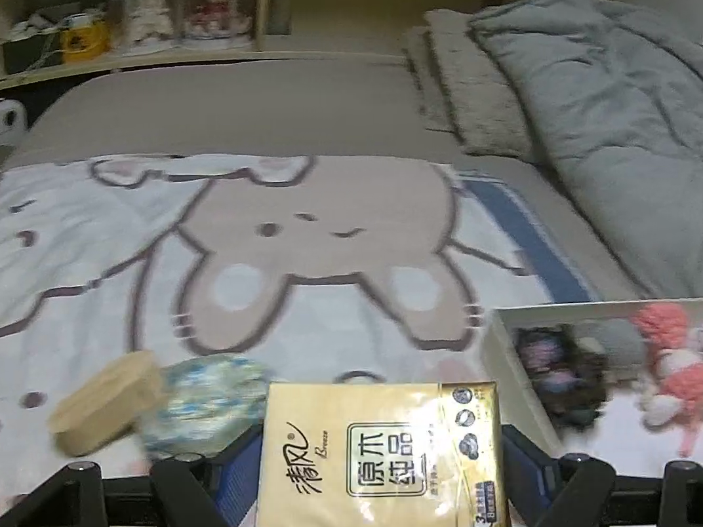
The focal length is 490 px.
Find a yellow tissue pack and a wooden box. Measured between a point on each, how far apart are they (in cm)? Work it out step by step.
Yellow tissue pack: at (385, 465), depth: about 12.4 cm
Wooden box: at (109, 409), depth: about 27.7 cm
Gap in the image plane: about 17.8 cm
Depth gap = 27.7 - 12.4 = 15.3 cm
Straight-line distance = sqrt(gap in the image plane^2 + depth gap^2) = sqrt(17.8^2 + 15.3^2) = 23.5 cm
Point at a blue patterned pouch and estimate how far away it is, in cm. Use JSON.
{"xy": [208, 409], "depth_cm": 29.3}
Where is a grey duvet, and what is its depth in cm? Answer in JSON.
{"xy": [680, 137], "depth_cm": 62.2}
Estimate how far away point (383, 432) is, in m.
0.130
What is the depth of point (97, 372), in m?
0.328
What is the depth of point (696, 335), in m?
0.422
